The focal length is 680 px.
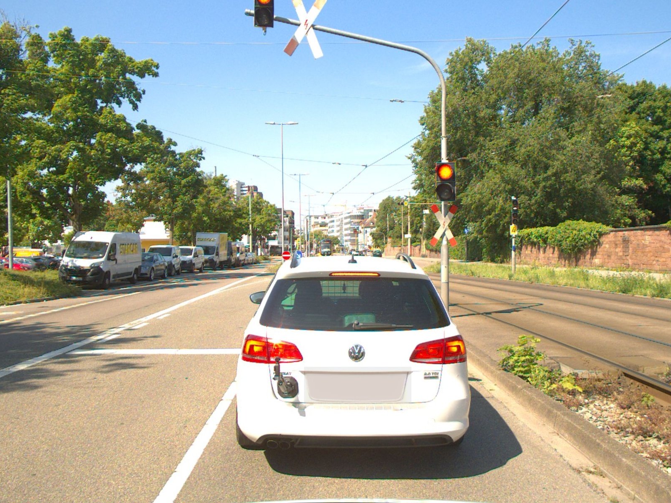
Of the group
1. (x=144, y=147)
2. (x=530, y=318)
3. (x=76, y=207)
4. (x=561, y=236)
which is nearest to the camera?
(x=530, y=318)

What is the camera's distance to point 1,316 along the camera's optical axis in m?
17.2

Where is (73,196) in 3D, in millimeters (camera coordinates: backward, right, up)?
(-36110, -13944, 2780)

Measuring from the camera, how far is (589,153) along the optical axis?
2238 inches

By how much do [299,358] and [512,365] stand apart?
4224 mm

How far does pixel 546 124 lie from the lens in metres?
49.4

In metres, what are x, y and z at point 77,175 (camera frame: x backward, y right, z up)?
(-32.48, -12.34, 3.45)

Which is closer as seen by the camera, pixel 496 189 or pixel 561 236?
pixel 561 236

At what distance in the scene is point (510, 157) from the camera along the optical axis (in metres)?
54.0

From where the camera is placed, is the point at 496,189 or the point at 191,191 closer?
the point at 496,189

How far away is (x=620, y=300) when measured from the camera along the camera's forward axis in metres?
17.1

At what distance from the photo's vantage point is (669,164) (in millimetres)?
76928

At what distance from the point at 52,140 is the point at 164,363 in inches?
1112

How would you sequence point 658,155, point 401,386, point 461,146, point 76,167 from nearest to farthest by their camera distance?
point 401,386 < point 76,167 < point 461,146 < point 658,155

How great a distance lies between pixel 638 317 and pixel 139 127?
94.2ft

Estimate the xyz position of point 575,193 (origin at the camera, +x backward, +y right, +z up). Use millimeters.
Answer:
(-50357, 17908, 4174)

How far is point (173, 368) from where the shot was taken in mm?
8693

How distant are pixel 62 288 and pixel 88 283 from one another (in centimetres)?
318

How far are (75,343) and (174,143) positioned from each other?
4662cm

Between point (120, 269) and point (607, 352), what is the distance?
26.9m

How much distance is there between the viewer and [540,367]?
742cm

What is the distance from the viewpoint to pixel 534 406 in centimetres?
660

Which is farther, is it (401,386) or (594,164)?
(594,164)
